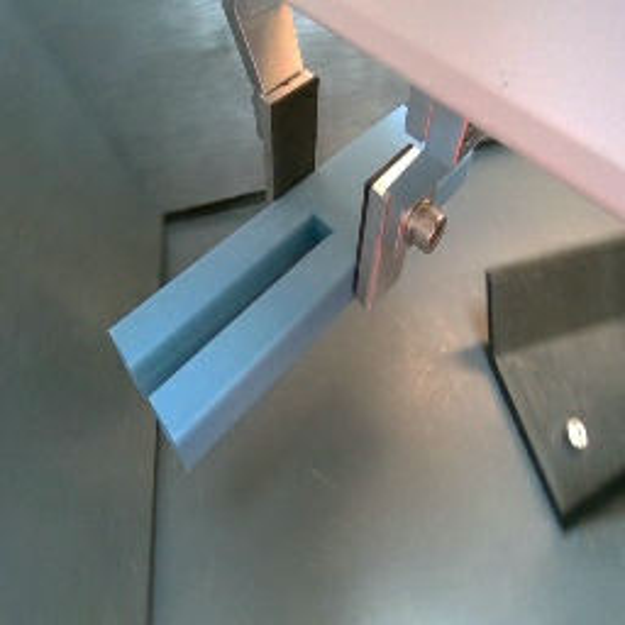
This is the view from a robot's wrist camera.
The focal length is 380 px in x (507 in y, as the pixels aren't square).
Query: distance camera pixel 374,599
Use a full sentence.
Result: The estimated depth of pixel 374,599 from the camera is 7.3 inches.
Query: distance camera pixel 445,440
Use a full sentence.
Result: The estimated depth of pixel 445,440 from the camera is 8.6 inches.
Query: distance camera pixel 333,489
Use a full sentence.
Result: The estimated depth of pixel 333,489 from the camera is 8.2 inches.
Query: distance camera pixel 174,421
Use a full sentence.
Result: The estimated depth of pixel 174,421 from the camera is 4.2 inches.
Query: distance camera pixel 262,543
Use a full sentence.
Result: The estimated depth of pixel 262,543 from the camera is 7.8 inches.
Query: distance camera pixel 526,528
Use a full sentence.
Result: The estimated depth of pixel 526,528 from the camera is 7.7 inches.
